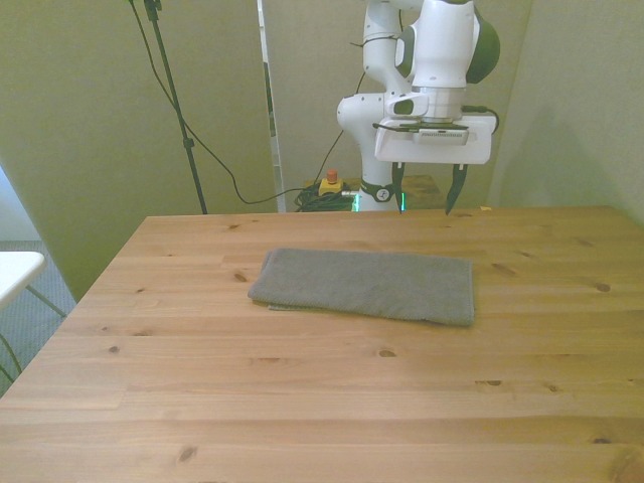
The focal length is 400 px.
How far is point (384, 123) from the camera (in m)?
0.659
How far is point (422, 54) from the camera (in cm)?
61.2
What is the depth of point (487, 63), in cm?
68.0
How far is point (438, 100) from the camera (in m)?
0.619
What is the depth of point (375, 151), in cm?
68.5
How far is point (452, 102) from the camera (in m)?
0.621
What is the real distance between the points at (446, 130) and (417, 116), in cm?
6.1
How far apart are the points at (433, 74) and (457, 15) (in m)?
0.083
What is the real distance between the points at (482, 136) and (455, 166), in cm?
6.5
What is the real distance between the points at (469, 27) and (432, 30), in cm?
5.4
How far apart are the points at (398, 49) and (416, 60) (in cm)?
5.9
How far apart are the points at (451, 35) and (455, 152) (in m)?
0.181
